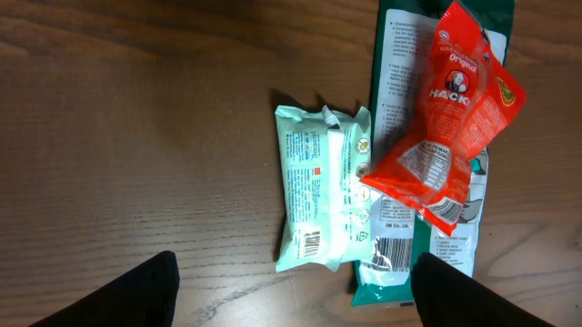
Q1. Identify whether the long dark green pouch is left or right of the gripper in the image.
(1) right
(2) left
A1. 1

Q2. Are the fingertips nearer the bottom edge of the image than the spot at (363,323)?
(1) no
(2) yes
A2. 1

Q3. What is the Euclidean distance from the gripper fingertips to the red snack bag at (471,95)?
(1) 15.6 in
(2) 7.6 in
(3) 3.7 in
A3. 2

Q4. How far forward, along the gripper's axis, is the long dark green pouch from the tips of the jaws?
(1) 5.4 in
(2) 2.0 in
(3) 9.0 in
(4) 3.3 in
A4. 1

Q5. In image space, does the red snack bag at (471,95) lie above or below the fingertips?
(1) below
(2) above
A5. 2

